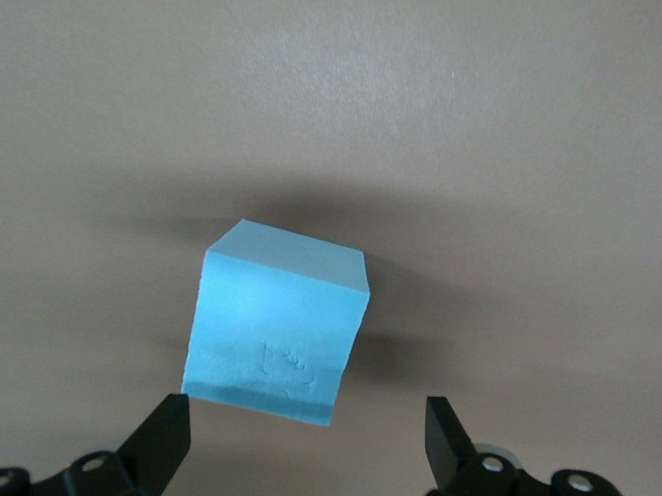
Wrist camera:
how far away is point <122, 113> from the blue block seen at <276, 332>
In mm, please. Roughly is fine. Digits only. 126
What's the depth to point <167, 270>, in mm? Roughly is fine. Digits only. 203
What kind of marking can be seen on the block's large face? Faint, irregular indented lines
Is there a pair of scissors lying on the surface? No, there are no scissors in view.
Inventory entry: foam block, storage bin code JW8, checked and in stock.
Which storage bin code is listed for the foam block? The listed storage bin code is JW8.
100 mm: is point <235, 408> farther than that from the camera? (Y/N) Y
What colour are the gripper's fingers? The gripper's fingers are black.
